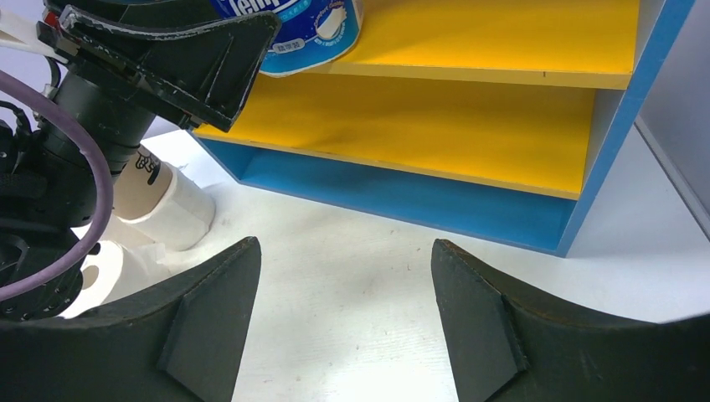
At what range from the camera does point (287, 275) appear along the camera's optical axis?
0.520 meters

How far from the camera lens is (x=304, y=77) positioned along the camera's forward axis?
0.506 m

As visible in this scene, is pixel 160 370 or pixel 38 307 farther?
pixel 38 307

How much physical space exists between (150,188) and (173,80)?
342mm

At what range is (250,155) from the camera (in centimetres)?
64.1

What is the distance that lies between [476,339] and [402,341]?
358 mm

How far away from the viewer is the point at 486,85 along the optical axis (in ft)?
1.329

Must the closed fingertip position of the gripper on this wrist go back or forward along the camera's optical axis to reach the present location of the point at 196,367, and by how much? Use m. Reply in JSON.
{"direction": "back", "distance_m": 0.061}

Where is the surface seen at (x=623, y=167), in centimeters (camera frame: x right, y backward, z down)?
(34.7, -46.0, -4.3)

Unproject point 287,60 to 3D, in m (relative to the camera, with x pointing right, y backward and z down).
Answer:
(-0.050, -0.281, -0.108)

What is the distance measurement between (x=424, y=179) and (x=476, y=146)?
0.523 ft

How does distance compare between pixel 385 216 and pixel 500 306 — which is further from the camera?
pixel 385 216

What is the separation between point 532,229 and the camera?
44.1 centimetres

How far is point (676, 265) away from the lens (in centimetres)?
38.7

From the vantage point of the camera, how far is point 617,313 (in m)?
0.380

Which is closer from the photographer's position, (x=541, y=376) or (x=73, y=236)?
(x=541, y=376)

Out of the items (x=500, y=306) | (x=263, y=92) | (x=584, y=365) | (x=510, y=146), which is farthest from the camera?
(x=263, y=92)

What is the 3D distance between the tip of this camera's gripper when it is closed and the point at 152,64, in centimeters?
15.9

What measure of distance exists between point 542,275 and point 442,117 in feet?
0.712

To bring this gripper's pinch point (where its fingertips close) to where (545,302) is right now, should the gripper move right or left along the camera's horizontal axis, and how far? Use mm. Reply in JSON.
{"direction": "right", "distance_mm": 47}

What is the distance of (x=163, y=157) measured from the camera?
740mm

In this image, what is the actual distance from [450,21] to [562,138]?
16.4cm

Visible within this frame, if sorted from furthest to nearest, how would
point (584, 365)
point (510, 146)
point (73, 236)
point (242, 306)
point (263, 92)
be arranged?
point (263, 92)
point (510, 146)
point (73, 236)
point (242, 306)
point (584, 365)

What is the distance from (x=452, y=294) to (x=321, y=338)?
376 mm

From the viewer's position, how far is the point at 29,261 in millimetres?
230

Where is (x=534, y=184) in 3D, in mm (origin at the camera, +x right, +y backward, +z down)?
(166, -330, -14)

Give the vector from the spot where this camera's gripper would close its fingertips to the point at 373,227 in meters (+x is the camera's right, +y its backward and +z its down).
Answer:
(0.033, -0.371, 0.020)
